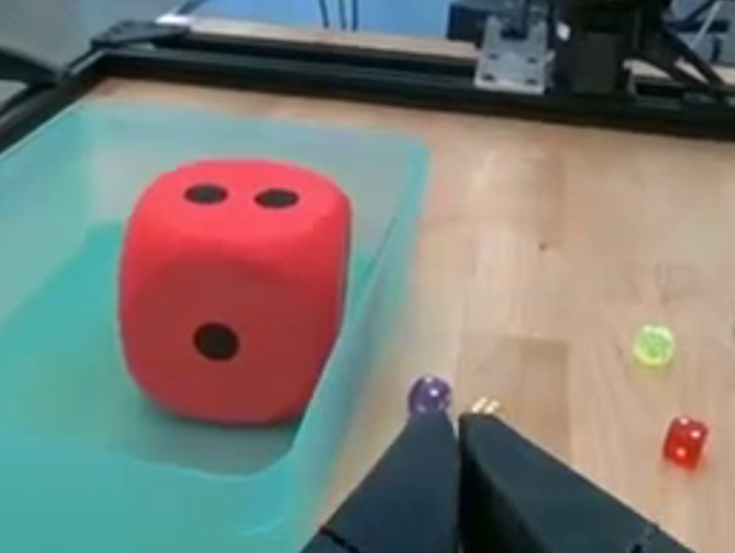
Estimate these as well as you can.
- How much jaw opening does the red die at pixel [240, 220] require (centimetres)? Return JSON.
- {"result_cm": 7.8}
